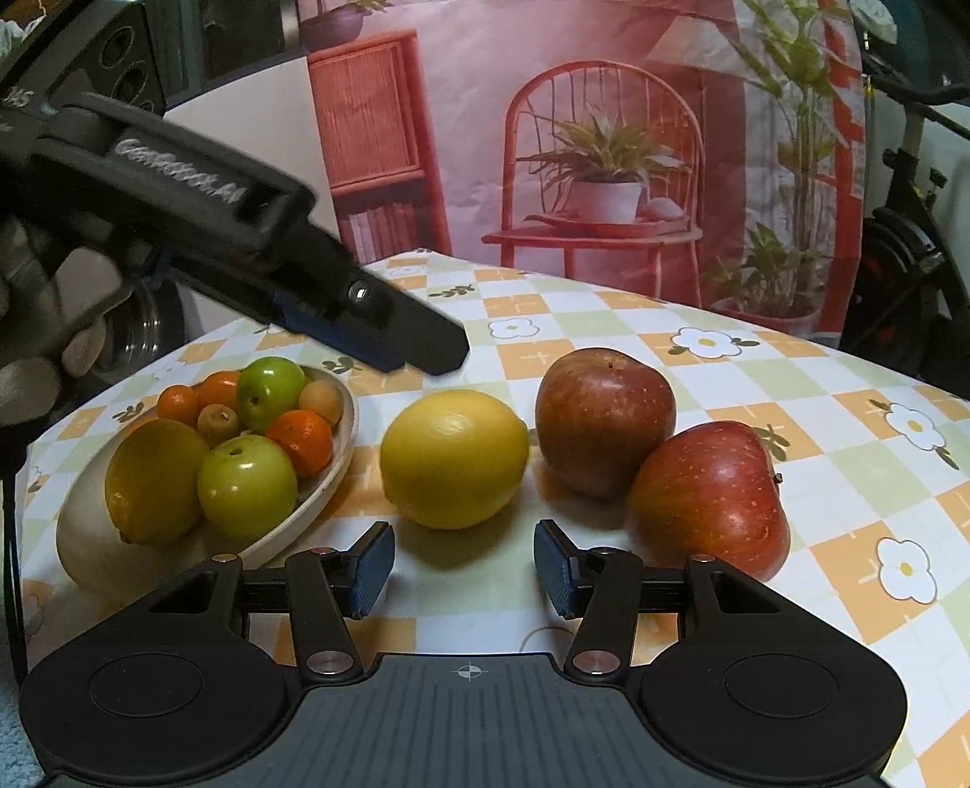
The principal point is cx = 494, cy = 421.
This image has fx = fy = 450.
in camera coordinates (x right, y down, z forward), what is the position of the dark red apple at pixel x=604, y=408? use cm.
(5.3, -0.6, 16.6)
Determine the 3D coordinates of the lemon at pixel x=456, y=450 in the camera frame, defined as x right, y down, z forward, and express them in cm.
(-0.3, 0.9, 15.8)
